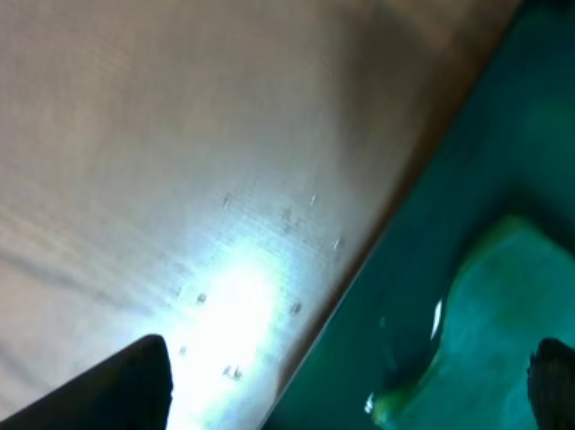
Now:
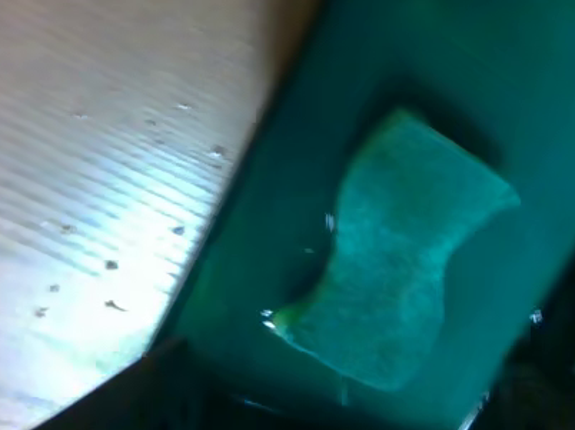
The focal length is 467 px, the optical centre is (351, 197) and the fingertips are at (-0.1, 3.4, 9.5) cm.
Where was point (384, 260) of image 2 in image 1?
[488, 362]
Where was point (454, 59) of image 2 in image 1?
[568, 173]
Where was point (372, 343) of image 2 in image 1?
out of view
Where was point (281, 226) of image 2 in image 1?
[389, 316]
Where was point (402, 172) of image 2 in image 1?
[512, 279]
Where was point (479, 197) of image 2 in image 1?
out of view
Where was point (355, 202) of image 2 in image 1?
[464, 303]
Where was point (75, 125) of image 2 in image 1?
[224, 208]
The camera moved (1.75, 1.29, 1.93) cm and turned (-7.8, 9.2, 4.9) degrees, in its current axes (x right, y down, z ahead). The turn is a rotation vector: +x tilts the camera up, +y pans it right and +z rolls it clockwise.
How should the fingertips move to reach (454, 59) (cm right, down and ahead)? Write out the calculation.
Same point in image 1: (568, 173)
Lens distortion: small
Without the rotation = (568, 173) rotated by (7.8, -9.2, -4.9) degrees = (480, 97)
Parallax in y = 97 - 59 = 38 px
Pixels from centre = 97 - 197 = -100 px
Depth = (focal length * move down - pixels from centre * move ahead) / parallax = (467 * 1.29 - (-100) * 1.93) / 38 = (602.43 - (-193)) / 38 = 795.43 / 38 = 20.9 cm
Right of the camera = (x - centre x) * depth / focal length = (454 - 351) * 20.9 / 467 = 4.6 cm
Down from the camera = (y - centre y) * depth / focal length = (59 - 197) * 20.9 / 467 = -6.2 cm
From the fingertips = (right, down, depth) - fingertips = (4.6, -6.2, 20.9) - (-0.1, 3.4, 9.5) = (4.7, -9.6, 11.4) cm
Between the fingers? no
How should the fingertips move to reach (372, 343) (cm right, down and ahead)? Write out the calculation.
Same point in image 1: out of view, so can't triangulate
Estimated depth: about 21.1 cm
Right of the camera = (x - centre x) * depth / focal length = (372 - 351) * 21.1 / 467 = 0.9 cm
Down from the camera = (y - centre y) * depth / focal length = (343 - 197) * 21.1 / 467 = 6.6 cm
From the fingertips = (right, down, depth) - fingertips = (0.9, 6.6, 21.1) - (-0.1, 3.4, 9.5) = (1.0, 3.2, 11.6) cm
Between the fingers? no
